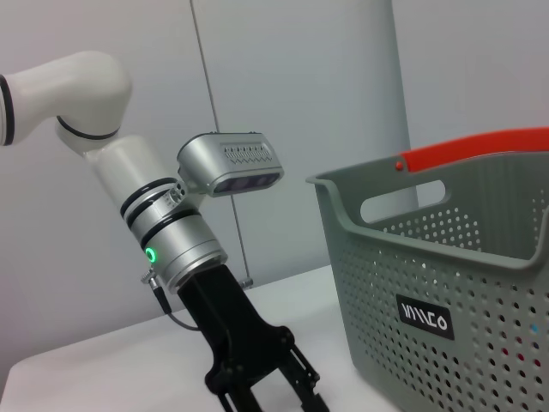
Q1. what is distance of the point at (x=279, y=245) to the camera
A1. About 903 mm.

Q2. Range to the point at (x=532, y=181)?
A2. About 557 mm.

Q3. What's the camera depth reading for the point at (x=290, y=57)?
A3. About 871 mm.

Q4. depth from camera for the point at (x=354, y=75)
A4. About 912 mm.

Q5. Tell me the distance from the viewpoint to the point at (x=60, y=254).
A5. About 789 mm.

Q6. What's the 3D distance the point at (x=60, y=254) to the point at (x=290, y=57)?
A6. About 481 mm.

